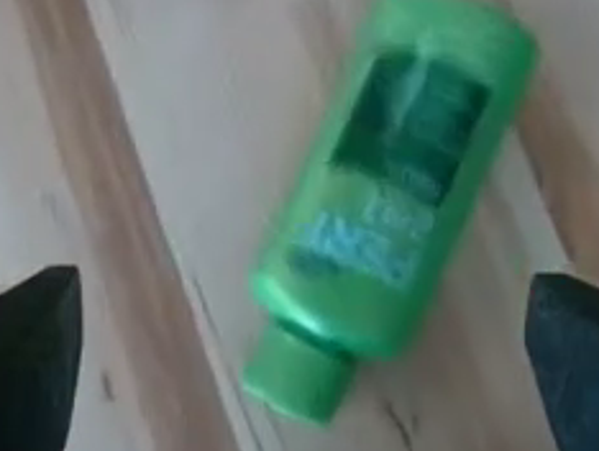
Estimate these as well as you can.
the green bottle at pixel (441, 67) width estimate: 3.6 cm.
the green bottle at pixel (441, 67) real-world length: 9.8 cm.
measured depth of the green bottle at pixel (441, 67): 17.9 cm.
